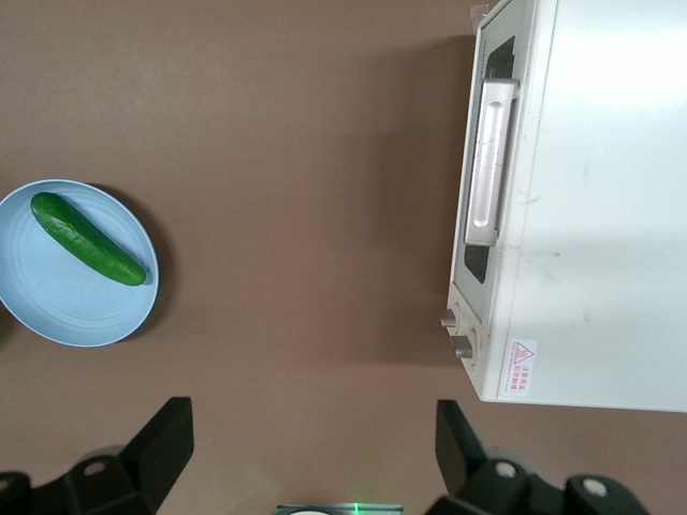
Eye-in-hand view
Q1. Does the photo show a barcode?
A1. nope

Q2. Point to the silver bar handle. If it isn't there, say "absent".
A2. x=490, y=160

